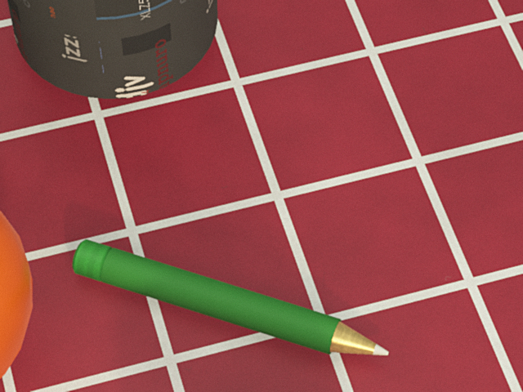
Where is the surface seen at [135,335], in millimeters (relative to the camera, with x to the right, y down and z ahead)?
(-41, 45, 519)

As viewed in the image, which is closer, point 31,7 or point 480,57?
point 31,7

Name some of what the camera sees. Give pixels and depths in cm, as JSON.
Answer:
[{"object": "marker", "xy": [220, 300], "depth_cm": 51.3}]

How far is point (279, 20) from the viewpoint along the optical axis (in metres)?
0.59

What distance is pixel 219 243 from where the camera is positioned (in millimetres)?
539

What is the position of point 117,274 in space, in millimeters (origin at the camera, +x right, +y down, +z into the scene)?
(-47, 26, 520)

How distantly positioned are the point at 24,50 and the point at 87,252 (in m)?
0.09

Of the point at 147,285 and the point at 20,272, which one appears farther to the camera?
the point at 147,285

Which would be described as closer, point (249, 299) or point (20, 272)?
point (20, 272)

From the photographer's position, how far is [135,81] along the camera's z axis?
55.9 cm

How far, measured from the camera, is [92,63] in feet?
1.80

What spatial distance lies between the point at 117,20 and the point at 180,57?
0.123ft

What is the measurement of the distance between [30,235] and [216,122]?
79mm

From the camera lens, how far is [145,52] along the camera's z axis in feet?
1.80

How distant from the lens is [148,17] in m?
0.53

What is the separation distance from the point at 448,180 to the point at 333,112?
4.9 cm

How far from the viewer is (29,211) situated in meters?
0.55

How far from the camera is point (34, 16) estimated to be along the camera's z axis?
1.775ft
